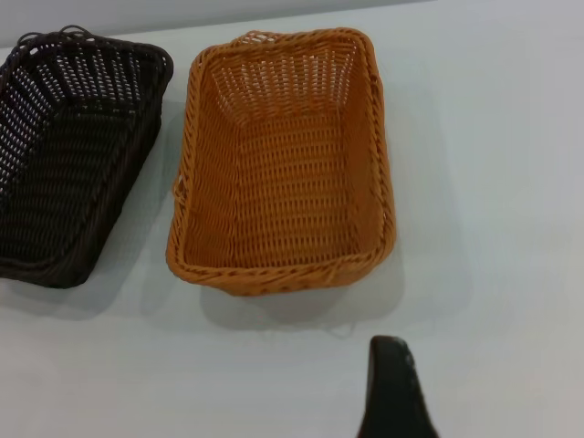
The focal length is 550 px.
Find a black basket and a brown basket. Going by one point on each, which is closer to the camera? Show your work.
Black basket: at (82, 93), depth ≈ 69.0 cm
Brown basket: at (285, 196), depth ≈ 57.2 cm
Compare the depths: 57.2 < 69.0
Closer: brown basket
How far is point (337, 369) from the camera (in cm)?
47.9
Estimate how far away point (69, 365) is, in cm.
52.1
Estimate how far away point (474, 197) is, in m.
0.544
